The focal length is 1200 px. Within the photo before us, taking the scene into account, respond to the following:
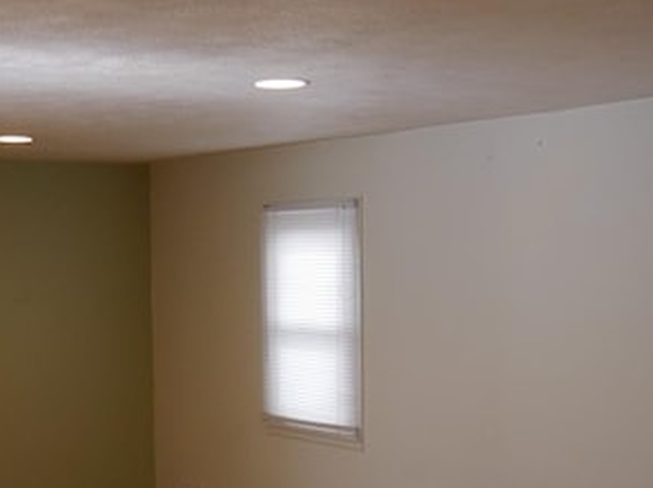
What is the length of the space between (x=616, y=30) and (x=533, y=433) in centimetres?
225

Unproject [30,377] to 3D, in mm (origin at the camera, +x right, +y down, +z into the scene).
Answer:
(-1675, 755, 6662)

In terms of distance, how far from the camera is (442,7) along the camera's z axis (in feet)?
8.85

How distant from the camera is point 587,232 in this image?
4734mm

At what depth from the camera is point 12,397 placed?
6.59m

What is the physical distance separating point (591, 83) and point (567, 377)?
1.28 metres

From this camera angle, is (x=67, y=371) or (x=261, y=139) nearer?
(x=261, y=139)

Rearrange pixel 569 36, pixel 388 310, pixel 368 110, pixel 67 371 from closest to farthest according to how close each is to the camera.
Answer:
pixel 569 36 → pixel 368 110 → pixel 388 310 → pixel 67 371

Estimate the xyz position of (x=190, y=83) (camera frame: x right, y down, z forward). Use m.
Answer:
(-0.42, -0.50, 3.74)

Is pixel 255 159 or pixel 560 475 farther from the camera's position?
pixel 255 159

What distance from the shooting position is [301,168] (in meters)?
6.04

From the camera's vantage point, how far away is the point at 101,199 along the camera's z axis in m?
6.97

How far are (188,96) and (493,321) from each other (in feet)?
5.75

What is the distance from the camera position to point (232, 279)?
6.50m

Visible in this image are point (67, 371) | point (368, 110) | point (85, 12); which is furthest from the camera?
point (67, 371)

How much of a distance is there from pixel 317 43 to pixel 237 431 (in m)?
3.77

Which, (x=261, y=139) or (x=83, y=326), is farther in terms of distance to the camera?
(x=83, y=326)

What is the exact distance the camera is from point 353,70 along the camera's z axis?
3551mm

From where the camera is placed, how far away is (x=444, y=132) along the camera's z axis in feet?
17.4

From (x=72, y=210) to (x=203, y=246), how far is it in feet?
2.67

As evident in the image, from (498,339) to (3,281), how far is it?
2.94 metres

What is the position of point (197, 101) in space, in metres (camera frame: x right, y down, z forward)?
(-0.45, -0.50, 4.19)

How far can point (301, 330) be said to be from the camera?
6051 mm
